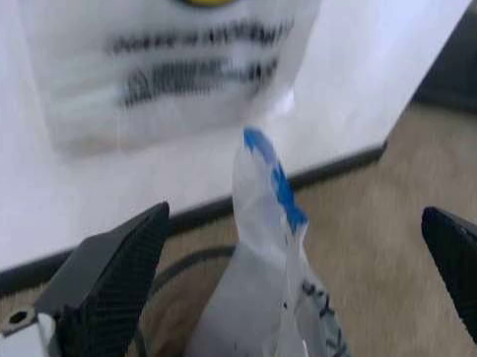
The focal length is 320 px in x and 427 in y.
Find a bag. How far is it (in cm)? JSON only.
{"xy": [143, 58], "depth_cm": 30.2}
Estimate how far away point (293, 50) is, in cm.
41.0
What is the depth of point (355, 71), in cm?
53.4
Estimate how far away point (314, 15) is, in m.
0.40
